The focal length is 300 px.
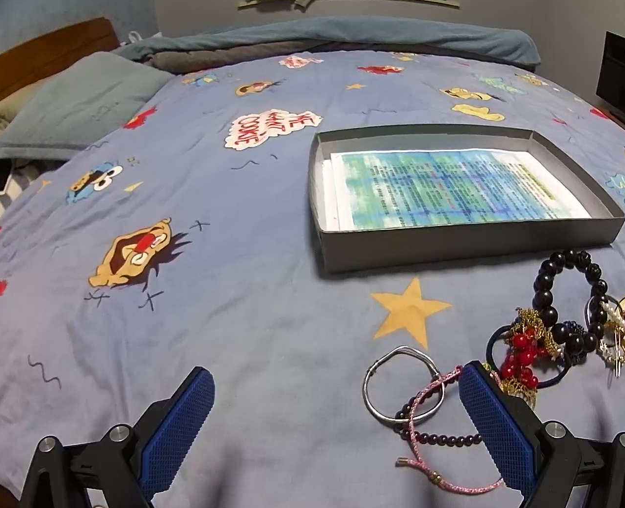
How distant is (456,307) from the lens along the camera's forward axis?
0.181 metres

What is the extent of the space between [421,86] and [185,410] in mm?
706

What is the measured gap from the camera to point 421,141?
0.328 meters

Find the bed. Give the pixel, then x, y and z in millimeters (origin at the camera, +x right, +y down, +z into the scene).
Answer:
[238,302], at (-51, 33, 203)

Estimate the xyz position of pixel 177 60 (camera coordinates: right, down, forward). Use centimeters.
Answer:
(-56.4, -80.4, 96.6)

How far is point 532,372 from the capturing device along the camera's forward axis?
147 mm

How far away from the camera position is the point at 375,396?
0.157m

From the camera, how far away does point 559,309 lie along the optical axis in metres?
0.164

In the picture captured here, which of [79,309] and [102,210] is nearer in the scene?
[79,309]

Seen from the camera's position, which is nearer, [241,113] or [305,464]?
[305,464]

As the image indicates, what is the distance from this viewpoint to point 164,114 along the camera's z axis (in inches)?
23.33

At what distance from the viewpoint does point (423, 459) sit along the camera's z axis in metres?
0.130

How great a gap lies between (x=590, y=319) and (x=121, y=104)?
1.035 metres

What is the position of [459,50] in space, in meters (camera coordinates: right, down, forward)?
(0.560, -0.840, 0.911)

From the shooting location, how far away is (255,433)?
0.148 metres

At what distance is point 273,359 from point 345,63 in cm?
91.0

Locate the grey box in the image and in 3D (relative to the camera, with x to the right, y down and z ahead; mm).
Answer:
(460, 248), at (103, -6, 195)

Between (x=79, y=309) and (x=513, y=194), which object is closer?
(x=79, y=309)

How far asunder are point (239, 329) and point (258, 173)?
205 millimetres
